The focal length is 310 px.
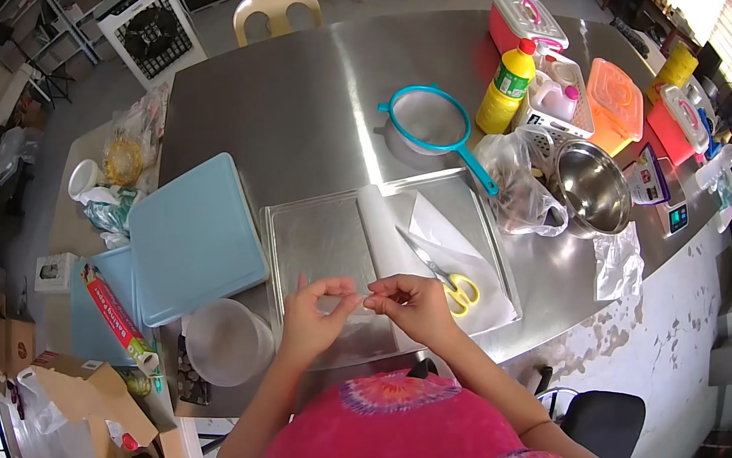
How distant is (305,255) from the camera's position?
1.883ft

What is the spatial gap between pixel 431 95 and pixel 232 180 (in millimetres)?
462

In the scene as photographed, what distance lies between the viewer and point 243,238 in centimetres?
52.2

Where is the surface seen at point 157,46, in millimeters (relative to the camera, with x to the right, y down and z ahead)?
(-1113, -999, 1164)

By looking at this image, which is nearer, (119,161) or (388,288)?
(388,288)

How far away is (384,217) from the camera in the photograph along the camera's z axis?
22.01 inches

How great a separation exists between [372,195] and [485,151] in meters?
0.25

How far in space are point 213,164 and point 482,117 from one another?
599mm

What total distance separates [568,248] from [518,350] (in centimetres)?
28.3

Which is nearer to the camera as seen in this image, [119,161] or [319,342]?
[319,342]

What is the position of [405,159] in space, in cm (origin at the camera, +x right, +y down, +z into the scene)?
(9.4, -16.0, 69.3)

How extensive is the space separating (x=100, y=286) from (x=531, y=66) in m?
1.04

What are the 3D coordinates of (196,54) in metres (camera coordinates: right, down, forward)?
(-0.922, -0.968, 1.307)

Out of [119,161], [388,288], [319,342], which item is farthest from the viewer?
[119,161]

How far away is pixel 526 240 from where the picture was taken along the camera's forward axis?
60.7 cm

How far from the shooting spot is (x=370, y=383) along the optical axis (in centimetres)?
33.4

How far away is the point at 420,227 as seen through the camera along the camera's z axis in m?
0.56

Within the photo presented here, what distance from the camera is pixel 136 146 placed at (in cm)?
65.3

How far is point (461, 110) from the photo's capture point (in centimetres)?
61.2

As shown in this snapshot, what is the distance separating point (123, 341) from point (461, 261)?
2.341 ft

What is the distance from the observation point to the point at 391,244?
21.39 inches

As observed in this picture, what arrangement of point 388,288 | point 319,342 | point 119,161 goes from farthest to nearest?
point 119,161
point 388,288
point 319,342
